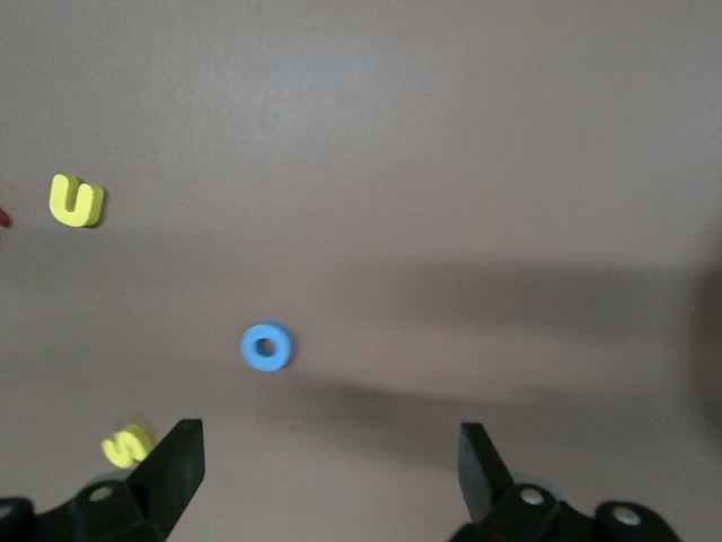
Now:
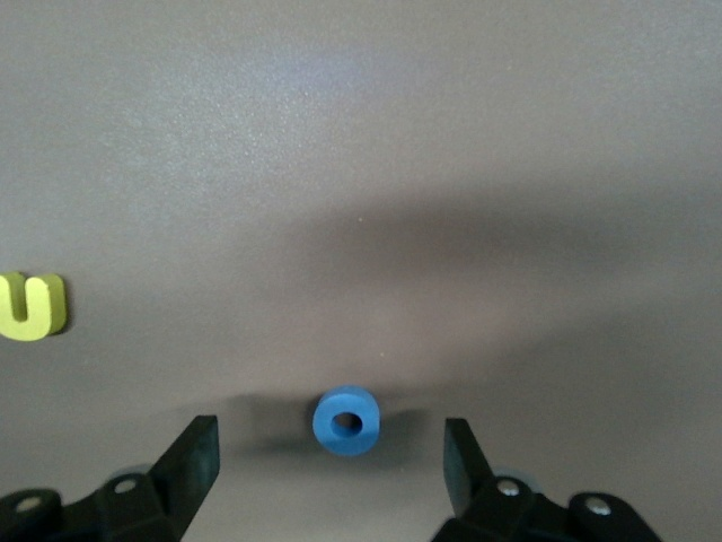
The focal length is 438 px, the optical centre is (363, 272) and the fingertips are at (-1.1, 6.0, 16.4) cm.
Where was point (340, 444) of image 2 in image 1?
[255, 359]
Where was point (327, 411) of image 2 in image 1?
[254, 334]
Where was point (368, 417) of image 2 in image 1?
[282, 347]
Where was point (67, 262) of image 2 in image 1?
[110, 179]
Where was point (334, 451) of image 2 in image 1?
[250, 363]
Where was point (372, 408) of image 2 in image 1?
[287, 342]
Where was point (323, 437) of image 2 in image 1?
[244, 351]
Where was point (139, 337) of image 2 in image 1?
[144, 245]
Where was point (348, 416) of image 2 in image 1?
[268, 342]
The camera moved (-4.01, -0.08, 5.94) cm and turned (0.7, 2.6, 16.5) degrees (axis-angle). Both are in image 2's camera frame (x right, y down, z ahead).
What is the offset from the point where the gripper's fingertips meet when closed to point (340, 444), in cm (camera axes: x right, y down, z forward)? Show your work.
Same point in image 1: (255, 359)
Lens distortion: small
Corrected for the turn = (255, 359) rotated by (-0.7, -2.6, -16.5) degrees = (264, 396)
Parallax in x = 264 − 340 = -76 px
Pixels from centre = 264 − 363 = -99 px
Depth = (focal length × move right − pixels from centre × move ahead) / parallax = (438 × (-4.01) − (-99) × 5.94) / (-76) = (-1756.38 − (-588.06)) / (-76) = -1168.32 / (-76) = 15.4 cm
Right of the camera = (x − centre x) × depth / focal length = (340 − 363) × 15.4 / 438 = -0.8 cm
Down from the camera = (y − centre y) × depth / focal length = (444 − 272) × 15.4 / 438 = 6.0 cm
Offset = (right, down, depth) − fingertips = (-0.8, 6.0, 15.4) − (-1.1, 6.0, 16.4) = (0.3, 0.0, -1.0) cm
Between the fingers? yes
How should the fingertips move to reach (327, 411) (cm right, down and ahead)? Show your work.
Same point in image 1: (254, 334)
Lens distortion: small
Corrected for the turn = (254, 334) rotated by (-0.7, -2.6, -16.5) degrees = (256, 372)
Parallax in x = 256 − 327 = -71 px
Pixels from centre = 256 − 363 = -107 px
Depth = (focal length × move right − pixels from centre × move ahead) / parallax = (438 × (-4.01) − (-107) × 5.94) / (-71) = (-1756.38 − (-635.58)) / (-71) = -1120.8 / (-71) = 15.8 cm
Right of the camera = (x − centre x) × depth / focal length = (327 − 363) × 15.8 / 438 = -1.3 cm
Down from the camera = (y − centre y) × depth / focal length = (411 − 272) × 15.8 / 438 = 5.0 cm
Offset = (right, down, depth) − fingertips = (-1.3, 5.0, 15.8) − (-1.1, 6.0, 16.4) = (-0.2, -1.0, -0.6) cm
Between the fingers? maybe
